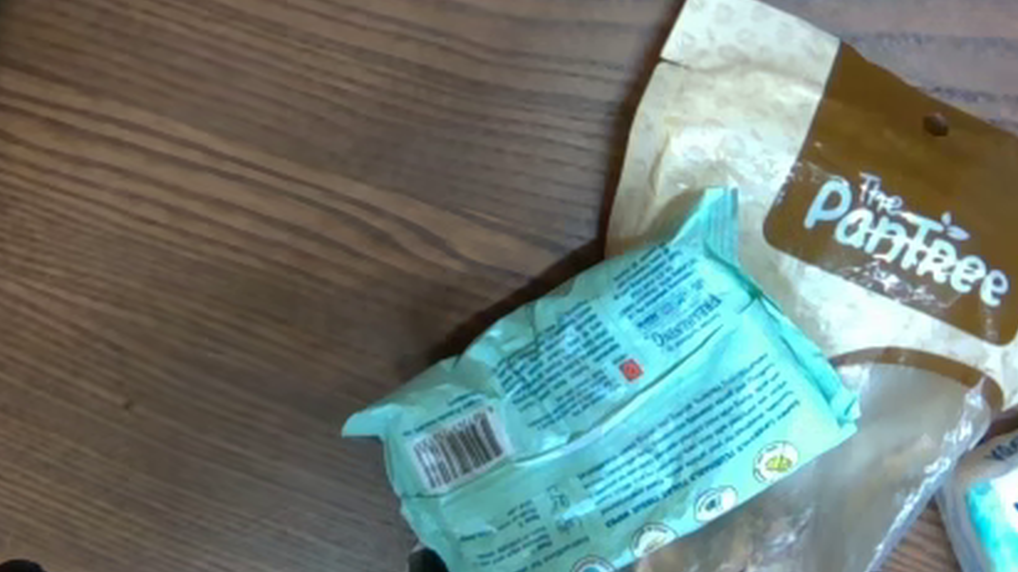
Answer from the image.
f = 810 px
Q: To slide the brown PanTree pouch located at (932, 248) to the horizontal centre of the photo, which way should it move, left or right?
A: left
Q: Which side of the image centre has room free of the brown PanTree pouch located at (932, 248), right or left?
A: left
